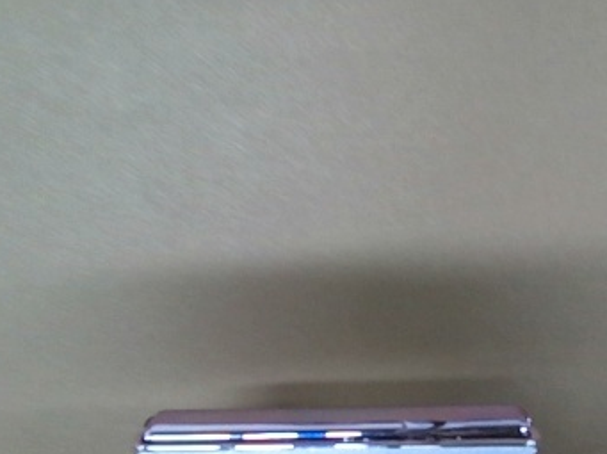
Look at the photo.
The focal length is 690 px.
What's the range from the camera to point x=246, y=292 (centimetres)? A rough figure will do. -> ~19 cm
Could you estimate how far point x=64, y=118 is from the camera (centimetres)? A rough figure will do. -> ~19 cm
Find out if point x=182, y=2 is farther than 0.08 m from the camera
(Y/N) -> Y
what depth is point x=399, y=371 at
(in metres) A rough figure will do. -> ~0.19 m
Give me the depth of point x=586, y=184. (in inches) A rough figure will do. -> ~7 in
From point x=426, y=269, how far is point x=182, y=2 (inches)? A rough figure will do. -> ~4 in
